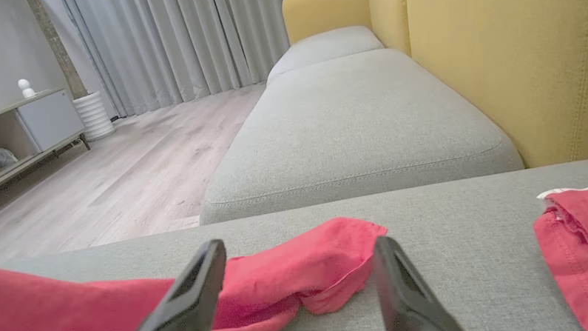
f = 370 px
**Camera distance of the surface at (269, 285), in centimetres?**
26.0

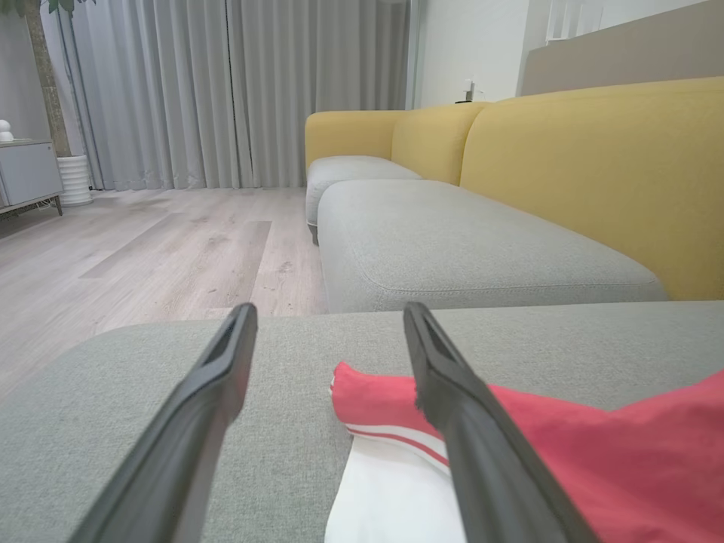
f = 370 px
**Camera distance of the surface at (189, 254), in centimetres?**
170.6

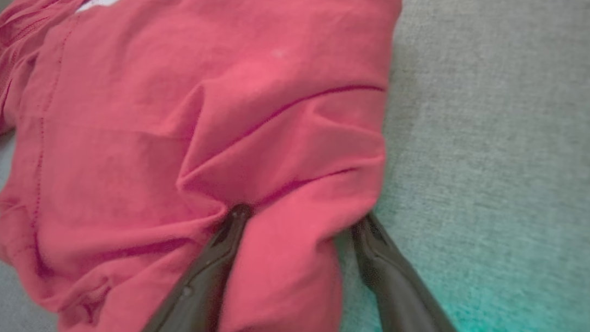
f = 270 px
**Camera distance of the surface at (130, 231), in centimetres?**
9.3

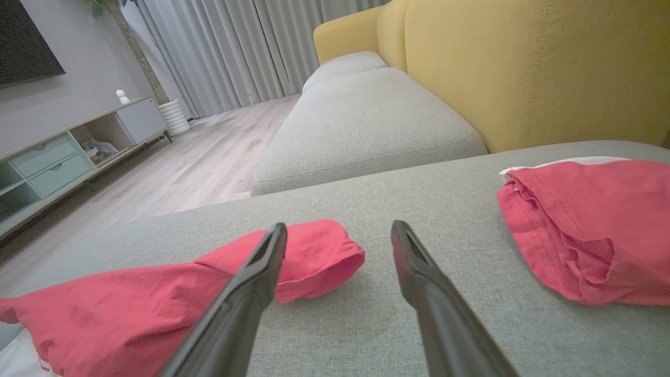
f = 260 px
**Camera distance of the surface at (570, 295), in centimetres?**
17.7

